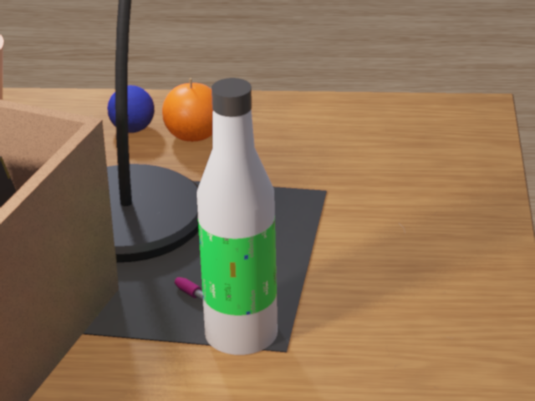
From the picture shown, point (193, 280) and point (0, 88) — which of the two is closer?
point (193, 280)

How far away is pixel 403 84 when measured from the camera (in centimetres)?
303.3

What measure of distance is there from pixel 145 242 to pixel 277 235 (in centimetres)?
12.4

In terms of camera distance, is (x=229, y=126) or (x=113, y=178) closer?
(x=229, y=126)

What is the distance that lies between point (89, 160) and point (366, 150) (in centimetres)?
37.6

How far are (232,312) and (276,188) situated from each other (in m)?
0.255

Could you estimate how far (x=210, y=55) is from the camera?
316.1 centimetres

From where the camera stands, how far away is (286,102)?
5.093 ft

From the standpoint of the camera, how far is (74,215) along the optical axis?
1.173m

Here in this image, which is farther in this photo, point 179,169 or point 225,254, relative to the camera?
point 179,169

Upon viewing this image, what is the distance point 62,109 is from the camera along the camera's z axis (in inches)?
61.07

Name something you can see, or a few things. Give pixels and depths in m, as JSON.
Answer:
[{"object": "ball", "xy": [136, 109], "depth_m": 1.475}]

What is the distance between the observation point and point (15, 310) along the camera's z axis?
111.0 cm

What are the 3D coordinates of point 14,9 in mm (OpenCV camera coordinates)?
(-577, -436, 3372)

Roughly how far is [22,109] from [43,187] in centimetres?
11.3

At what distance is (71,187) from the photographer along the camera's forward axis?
3.800 ft

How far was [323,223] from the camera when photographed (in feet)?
4.464

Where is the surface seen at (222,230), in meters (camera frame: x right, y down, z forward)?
(-0.034, 0.023, 1.136)
